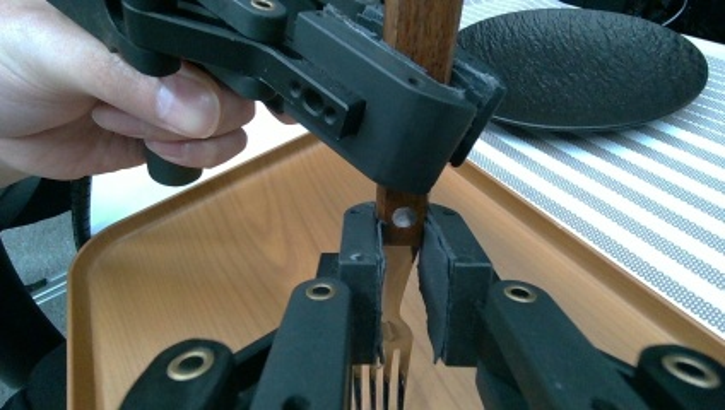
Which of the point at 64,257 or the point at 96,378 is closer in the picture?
the point at 96,378

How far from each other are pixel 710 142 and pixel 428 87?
0.965 ft

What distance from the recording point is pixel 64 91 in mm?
120

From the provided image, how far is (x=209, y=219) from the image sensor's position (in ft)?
0.894

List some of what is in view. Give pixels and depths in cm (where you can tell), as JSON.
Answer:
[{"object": "tines", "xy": [383, 380]}, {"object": "plate", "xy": [582, 69], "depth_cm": 32.3}]

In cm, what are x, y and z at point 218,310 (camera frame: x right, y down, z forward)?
(-8.5, 6.2, 22.0)

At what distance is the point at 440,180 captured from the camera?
264 millimetres

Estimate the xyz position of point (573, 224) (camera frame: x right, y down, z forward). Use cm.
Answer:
(13.1, 1.1, 22.8)

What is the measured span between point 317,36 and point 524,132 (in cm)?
25.3

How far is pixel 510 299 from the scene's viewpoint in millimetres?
66

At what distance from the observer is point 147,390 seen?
4.9cm

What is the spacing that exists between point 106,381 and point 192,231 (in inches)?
4.08

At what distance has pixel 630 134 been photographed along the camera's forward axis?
274mm

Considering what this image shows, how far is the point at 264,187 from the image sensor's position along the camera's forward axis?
0.288 m

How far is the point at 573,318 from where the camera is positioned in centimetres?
18.6

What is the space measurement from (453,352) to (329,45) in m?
0.071

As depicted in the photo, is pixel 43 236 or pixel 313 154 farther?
pixel 43 236

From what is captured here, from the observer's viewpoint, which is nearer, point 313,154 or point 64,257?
point 313,154
